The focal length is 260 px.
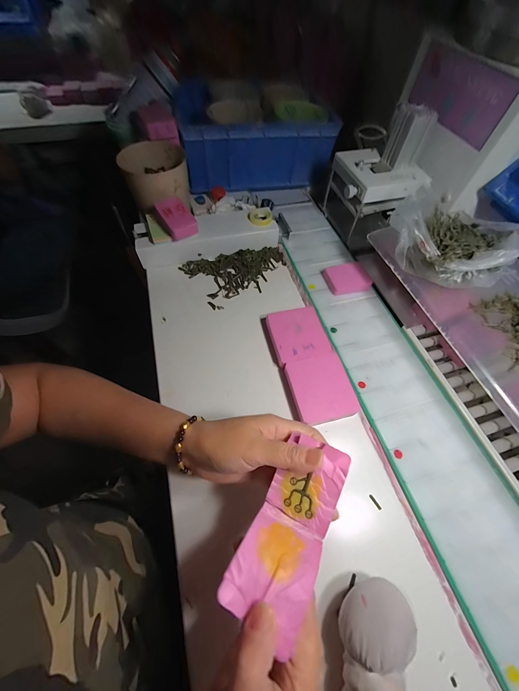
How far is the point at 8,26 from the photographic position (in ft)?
2.94

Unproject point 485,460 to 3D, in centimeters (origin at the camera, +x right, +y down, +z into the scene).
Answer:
(27.7, 14.1, 32.1)

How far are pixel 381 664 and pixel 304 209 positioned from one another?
2.210 feet

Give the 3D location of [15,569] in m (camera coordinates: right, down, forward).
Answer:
(-0.156, 0.143, 0.167)

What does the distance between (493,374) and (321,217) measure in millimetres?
425

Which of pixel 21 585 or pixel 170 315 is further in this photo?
pixel 170 315

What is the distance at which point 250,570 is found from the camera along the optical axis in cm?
17.6

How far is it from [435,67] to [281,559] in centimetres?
70.7

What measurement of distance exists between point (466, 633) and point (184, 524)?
294 millimetres

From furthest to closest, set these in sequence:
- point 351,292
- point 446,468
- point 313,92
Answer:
point 313,92 → point 351,292 → point 446,468

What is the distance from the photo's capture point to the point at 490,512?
11.51 inches

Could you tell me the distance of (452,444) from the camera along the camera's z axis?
330mm

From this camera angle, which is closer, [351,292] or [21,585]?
[21,585]

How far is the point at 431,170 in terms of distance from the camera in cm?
46.3

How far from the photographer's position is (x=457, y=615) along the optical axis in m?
0.26

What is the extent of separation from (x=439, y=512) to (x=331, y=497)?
0.577 ft

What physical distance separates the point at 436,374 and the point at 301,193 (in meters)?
0.51

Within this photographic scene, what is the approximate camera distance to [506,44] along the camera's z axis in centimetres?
36.2

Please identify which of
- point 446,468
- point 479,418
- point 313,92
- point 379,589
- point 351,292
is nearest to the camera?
point 379,589

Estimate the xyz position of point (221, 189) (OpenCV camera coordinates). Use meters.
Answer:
(-0.077, -0.313, 0.525)

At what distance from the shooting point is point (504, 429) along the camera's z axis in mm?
355

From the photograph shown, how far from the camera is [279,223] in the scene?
0.53 m

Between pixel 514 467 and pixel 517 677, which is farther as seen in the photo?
pixel 514 467
